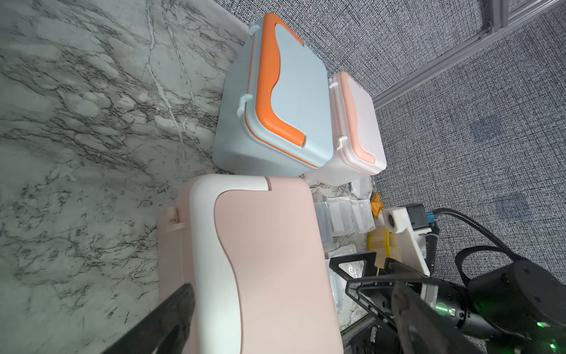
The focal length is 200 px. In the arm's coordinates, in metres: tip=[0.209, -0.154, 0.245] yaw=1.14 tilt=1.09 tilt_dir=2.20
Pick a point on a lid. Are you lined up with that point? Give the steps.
Lid: at (287, 121)
Spot straight below the gripper: (216, 285)
Error right in the image ≈ 0.069 m
Error up in the image ≈ 0.180 m
Image right, in the arm's axes = (cos(yaw), sin(yaw)) = (cos(1.14), sin(1.14)) = (0.418, 0.909)
Image up, in the arm's axes = (-sin(yaw), cos(yaw)) = (-0.909, 0.418)
Move = error right × image right + error up × image up = 0.069 × (0.418, 0.909) + 0.180 × (-0.909, 0.418) = (-0.135, 0.138) m
Goal = tip + move = (0.209, -0.154) + (-0.135, 0.138) = (0.074, -0.016) m
Distance to move = √((-0.135)² + 0.138²) = 0.193 m
Lined up (within 0.02 m)? 0.193 ≥ 0.02, so no
